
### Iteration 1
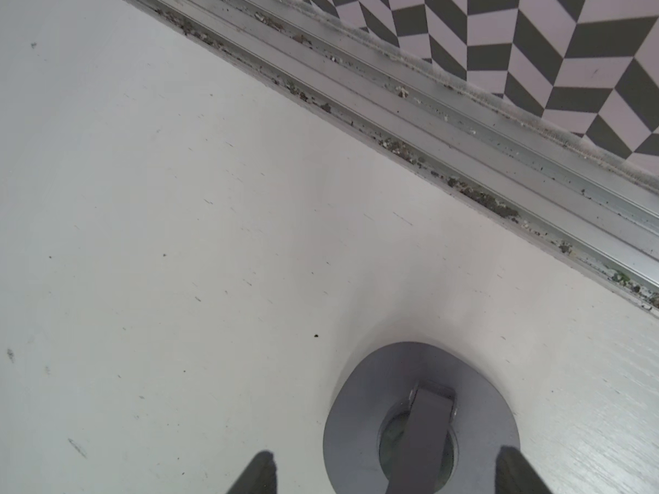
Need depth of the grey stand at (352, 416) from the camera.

6.5 inches.

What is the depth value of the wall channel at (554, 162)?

7.8 inches.

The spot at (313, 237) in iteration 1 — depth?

7.7 inches.

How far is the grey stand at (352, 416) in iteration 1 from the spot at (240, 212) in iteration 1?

4.7 inches.


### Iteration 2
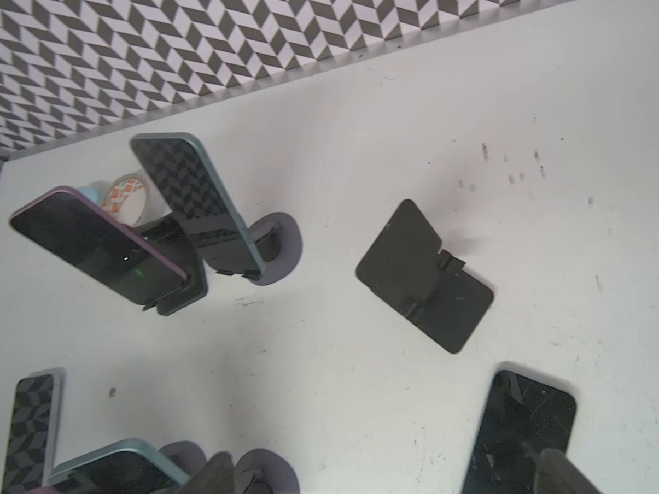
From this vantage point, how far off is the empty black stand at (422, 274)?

12.2 inches.

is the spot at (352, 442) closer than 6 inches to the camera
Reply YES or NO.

NO.

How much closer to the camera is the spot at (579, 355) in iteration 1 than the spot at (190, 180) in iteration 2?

7.0 inches.

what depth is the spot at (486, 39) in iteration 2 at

16.7 inches.

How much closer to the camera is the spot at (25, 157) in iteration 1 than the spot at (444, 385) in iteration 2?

2.0 inches.

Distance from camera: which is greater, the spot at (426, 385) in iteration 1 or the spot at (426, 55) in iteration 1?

The spot at (426, 55) in iteration 1.

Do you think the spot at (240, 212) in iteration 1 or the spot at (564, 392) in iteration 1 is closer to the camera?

The spot at (564, 392) in iteration 1.

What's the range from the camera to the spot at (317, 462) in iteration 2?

13.9 inches.

